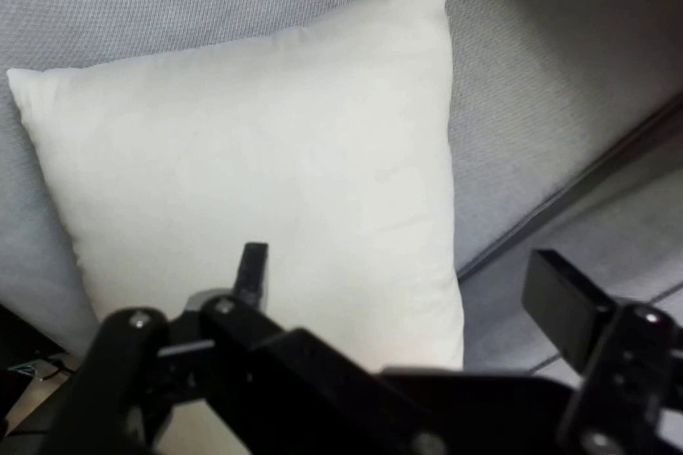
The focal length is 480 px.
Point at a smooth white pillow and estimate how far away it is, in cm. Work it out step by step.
Location: (268, 172)
Endpoints: (49, 191), (452, 174)
Apparent size = √((452 − 49)² + (191 − 174)²) = 403 px
Actual size ≈ 24.3 cm
Depth = focal length × actual size ÷ apparent size = 480 × 24.3 ÷ 403 = 28.9 cm
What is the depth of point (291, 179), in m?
0.264
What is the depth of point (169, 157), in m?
0.266
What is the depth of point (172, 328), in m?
0.115
